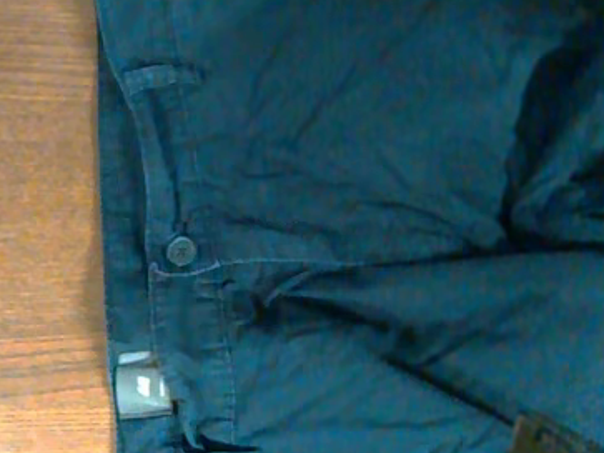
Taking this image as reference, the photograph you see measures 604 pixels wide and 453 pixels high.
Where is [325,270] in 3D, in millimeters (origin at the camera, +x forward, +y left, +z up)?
(316, -13, -26)

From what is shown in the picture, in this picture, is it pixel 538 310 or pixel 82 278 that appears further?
pixel 538 310

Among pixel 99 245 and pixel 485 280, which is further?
pixel 485 280

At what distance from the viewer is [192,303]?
0.964 ft

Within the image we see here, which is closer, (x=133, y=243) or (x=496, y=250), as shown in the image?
(x=133, y=243)

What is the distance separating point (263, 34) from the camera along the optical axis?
32.8 cm

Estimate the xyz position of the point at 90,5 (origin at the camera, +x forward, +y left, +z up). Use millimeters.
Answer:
(324, 129, 134)

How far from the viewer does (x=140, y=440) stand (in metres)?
0.280

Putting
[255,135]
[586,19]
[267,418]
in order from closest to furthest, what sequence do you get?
[267,418], [255,135], [586,19]

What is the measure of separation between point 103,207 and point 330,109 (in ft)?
0.477

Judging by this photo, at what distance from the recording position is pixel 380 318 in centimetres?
31.5

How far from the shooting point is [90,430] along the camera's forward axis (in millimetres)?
280

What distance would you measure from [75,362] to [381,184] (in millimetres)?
204

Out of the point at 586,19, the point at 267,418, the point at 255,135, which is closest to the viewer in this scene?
the point at 267,418

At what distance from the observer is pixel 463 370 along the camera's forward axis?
1.061 ft

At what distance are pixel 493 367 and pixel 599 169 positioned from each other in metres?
0.141

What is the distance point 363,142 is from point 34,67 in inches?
7.91

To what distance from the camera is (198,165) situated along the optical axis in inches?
12.17

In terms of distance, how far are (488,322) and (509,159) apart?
102 mm

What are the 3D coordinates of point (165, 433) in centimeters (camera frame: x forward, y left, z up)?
(28.2, 7.4, -11.3)

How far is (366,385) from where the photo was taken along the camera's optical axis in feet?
0.998

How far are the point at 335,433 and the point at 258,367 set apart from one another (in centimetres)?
5.7

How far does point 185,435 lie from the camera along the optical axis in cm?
28.2
